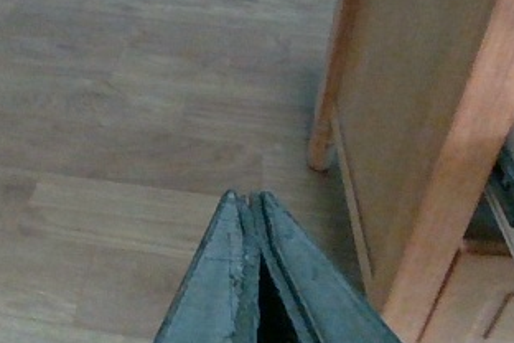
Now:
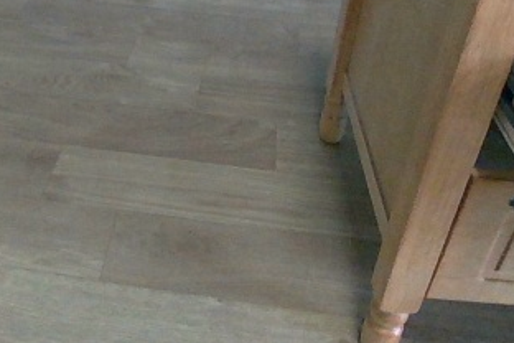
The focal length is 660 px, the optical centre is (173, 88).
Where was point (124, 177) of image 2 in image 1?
[103, 208]
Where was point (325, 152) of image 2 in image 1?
[312, 180]
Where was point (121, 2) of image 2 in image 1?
[107, 11]
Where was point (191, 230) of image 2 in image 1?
[171, 268]
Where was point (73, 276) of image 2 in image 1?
[45, 321]
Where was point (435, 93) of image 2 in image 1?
[421, 165]
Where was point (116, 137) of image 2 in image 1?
[96, 163]
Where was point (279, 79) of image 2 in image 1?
[267, 98]
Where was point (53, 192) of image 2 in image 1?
[28, 225]
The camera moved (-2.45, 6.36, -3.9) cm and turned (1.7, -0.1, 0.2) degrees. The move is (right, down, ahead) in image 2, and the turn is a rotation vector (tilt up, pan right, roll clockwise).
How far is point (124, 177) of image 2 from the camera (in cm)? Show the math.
Same point in image 1: (103, 208)
Lens distortion: small
With the camera's turn undone = (103, 208) rotated by (-1.7, 0.1, -0.2) degrees = (104, 229)
Parallax in y = 229 − 177 = 52 px
Pixels from centre = 229 − 88 = 141 px
Depth = (focal length × move down − pixels from centre × move ahead) / parallax = (660 × 6.36 − 141 × (-3.9)) / 52 = (4197.6 − (-549.9)) / 52 = 4747.5 / 52 = 91.3 cm
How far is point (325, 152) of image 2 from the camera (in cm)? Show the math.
Same point in image 1: (312, 180)
Lens distortion: small
With the camera's turn undone = (312, 180) rotated by (-1.7, 0.1, -0.2) degrees = (314, 200)
Parallax in y = 200 − 152 = 48 px
Pixels from centre = 200 − 88 = 112 px
Depth = (focal length × move down − pixels from centre × move ahead) / parallax = (660 × 6.36 − 112 × (-3.9)) / 48 = (4197.6 − (-436.8)) / 48 = 4634.4 / 48 = 96.5 cm
